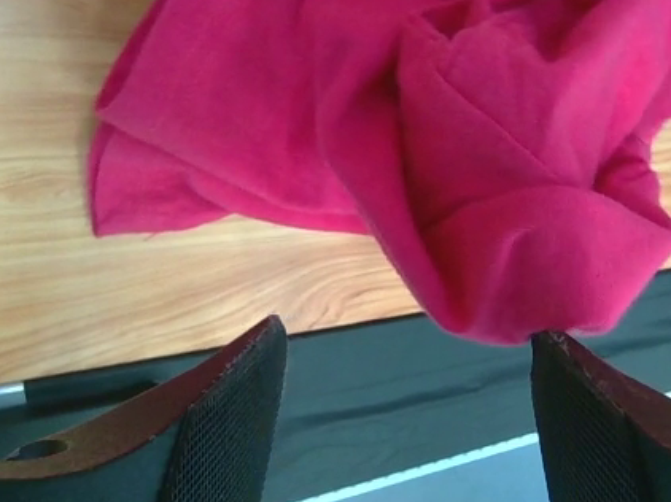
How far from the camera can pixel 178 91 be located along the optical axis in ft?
0.631

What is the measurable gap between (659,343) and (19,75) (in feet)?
1.302

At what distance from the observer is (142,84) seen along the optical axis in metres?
0.186

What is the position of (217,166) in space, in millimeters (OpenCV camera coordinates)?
(-38, -28, 210)

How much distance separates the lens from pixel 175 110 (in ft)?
0.638

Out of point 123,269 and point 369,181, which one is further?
point 123,269

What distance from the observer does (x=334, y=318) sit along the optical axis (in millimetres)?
299

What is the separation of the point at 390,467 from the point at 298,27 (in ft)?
0.873

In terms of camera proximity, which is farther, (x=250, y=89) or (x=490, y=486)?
(x=490, y=486)

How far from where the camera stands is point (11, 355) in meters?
0.253

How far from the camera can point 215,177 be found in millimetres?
220

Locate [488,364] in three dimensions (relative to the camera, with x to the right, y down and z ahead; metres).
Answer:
(0.089, 0.066, 0.352)

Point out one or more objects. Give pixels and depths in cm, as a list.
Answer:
- shirt [479,99]: 15.7 cm

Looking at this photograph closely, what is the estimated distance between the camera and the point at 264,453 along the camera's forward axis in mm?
129

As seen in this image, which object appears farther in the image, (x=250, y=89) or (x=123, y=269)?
(x=123, y=269)

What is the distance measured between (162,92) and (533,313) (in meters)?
0.124

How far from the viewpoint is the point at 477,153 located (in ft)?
0.509

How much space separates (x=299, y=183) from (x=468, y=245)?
88mm
